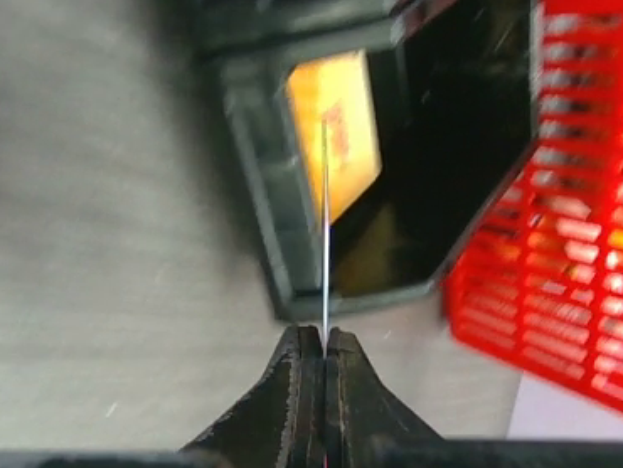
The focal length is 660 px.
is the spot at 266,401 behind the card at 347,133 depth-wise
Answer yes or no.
no

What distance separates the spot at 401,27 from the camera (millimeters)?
217 millimeters

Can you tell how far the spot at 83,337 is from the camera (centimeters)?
23.0 centimeters

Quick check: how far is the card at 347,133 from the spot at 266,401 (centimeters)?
21.2 centimeters

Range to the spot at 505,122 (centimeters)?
35.5 centimeters

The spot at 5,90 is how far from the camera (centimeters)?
19.5 centimeters

